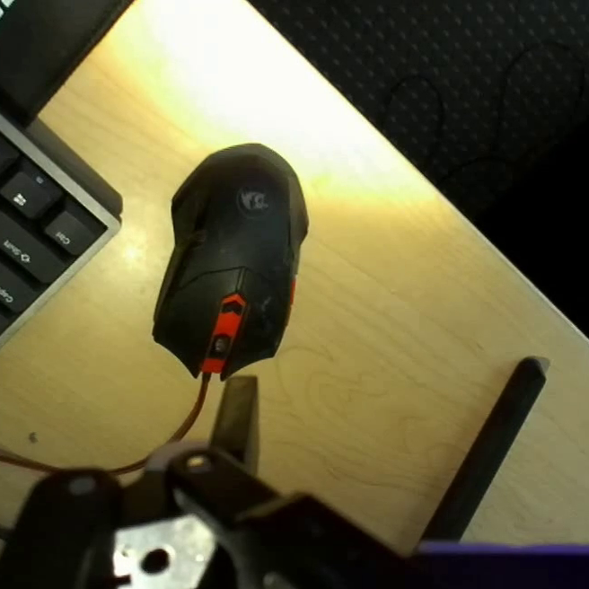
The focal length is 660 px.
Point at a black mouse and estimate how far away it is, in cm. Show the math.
Pixel: (232, 256)
Edges: (215, 373), (251, 144)
Apparent size = sqrt((251 - 215)^2 + (373 - 144)^2) = 232 px
True size: about 11.8 cm
Depth = focal length * true size / apparent size = 660 * 11.8 / 232 = 33.6 cm
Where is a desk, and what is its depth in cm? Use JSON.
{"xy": [391, 313], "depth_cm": 38.8}
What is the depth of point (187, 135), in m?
0.321
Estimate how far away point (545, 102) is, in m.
1.143
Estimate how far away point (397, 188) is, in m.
0.357
